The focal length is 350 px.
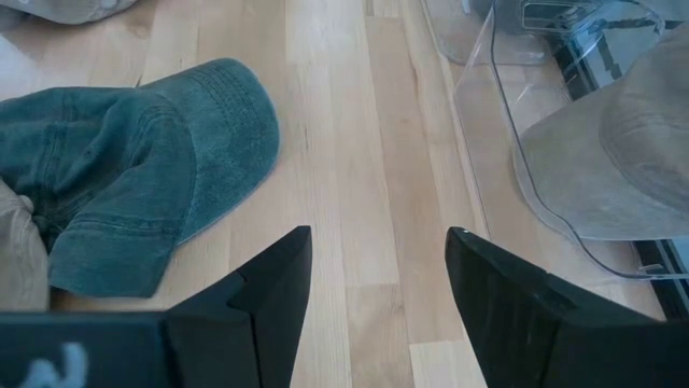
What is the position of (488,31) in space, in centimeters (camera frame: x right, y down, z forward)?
(12.9, -14.3, 30.9)

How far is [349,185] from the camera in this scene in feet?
1.072

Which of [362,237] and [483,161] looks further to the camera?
[483,161]

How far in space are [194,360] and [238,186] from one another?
0.900 feet

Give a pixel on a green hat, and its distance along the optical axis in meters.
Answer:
(140, 162), 0.268 meters

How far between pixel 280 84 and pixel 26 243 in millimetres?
248

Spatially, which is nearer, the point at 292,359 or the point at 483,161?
the point at 292,359

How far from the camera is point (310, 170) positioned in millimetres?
328

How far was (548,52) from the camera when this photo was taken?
1.411 feet

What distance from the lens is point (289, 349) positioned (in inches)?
3.28

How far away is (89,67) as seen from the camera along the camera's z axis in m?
0.344

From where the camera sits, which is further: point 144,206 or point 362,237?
point 362,237

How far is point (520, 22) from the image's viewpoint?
0.335 metres

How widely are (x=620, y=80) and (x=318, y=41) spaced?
11.56 inches

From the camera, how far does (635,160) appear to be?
266mm

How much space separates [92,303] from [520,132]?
1.401ft

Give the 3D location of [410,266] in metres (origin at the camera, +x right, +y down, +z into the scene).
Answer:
(0.058, 0.063, 0.303)

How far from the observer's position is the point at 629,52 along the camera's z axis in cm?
37.7
